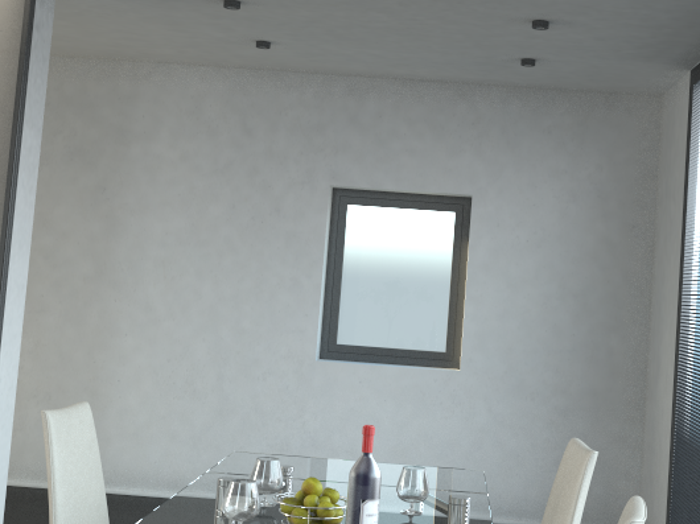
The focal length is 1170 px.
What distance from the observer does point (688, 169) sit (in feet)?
20.3

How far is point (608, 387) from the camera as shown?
720 centimetres

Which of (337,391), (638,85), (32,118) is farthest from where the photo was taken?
(337,391)

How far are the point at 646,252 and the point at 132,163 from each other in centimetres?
328

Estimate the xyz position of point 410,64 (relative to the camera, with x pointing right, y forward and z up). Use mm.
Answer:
(352, 6811, 1162)

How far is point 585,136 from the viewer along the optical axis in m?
7.24

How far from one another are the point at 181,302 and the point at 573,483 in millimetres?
4395

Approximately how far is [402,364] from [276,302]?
0.89m

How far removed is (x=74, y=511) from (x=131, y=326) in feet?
13.1

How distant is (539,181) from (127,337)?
2754 mm

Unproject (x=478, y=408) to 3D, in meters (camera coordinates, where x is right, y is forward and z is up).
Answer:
(0.80, 7.26, -0.90)

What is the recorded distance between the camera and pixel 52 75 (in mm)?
7550

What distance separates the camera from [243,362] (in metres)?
7.40

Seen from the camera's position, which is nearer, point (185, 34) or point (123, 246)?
point (185, 34)

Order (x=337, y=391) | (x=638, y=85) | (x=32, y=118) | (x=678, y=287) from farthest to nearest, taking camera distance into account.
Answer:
(x=337, y=391) → (x=638, y=85) → (x=678, y=287) → (x=32, y=118)

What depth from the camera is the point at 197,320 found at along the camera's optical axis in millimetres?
7431

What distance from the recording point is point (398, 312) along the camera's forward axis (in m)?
7.53

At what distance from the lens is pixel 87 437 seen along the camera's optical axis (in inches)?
146

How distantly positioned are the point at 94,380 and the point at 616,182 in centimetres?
348

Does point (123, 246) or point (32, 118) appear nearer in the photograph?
point (32, 118)

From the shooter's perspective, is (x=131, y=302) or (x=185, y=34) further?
(x=131, y=302)

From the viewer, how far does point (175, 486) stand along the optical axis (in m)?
7.42

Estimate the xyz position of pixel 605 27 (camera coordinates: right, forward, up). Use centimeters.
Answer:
(122, 547, 112)
